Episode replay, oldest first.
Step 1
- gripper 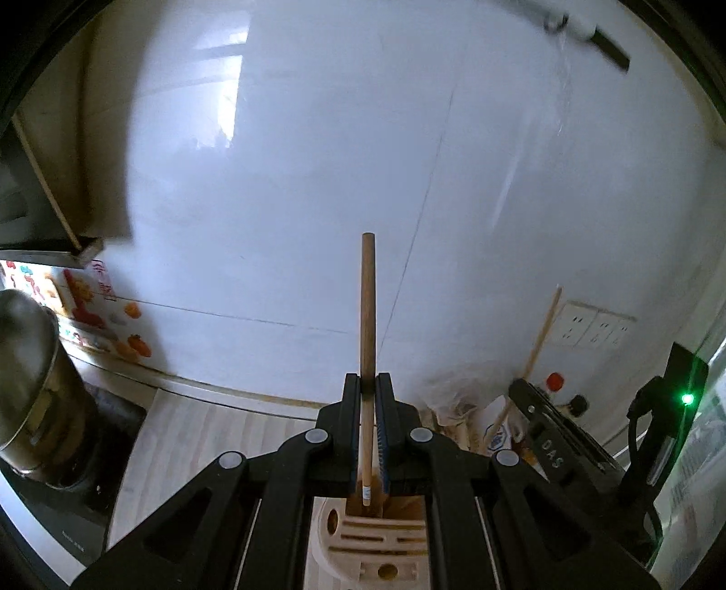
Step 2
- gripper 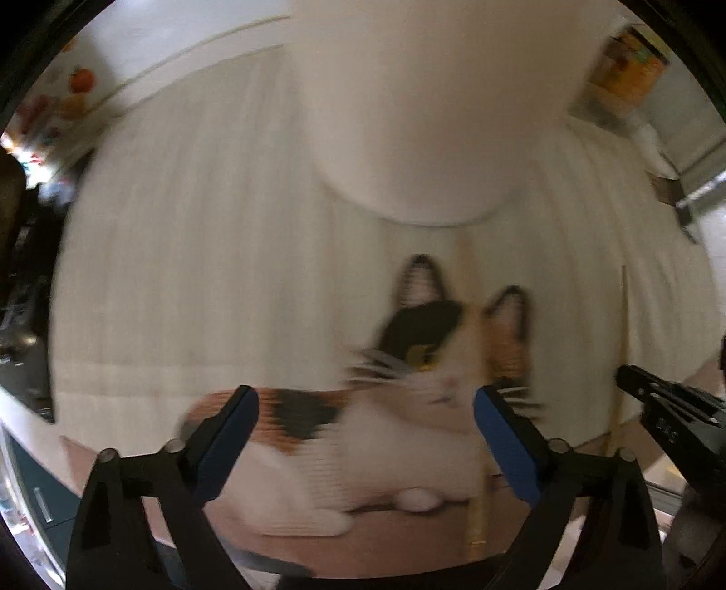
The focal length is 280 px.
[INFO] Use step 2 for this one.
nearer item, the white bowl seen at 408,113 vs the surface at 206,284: the white bowl seen at 408,113
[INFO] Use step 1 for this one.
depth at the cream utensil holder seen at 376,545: 7.7 inches
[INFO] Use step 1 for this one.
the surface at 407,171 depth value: 9.4 inches
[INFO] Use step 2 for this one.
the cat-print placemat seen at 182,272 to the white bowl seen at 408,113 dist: 7.3 inches
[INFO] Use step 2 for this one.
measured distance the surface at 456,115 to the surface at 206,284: 7.2 inches
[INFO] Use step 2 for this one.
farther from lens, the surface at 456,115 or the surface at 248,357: the surface at 248,357
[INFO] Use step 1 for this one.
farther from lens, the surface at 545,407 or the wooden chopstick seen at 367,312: the surface at 545,407
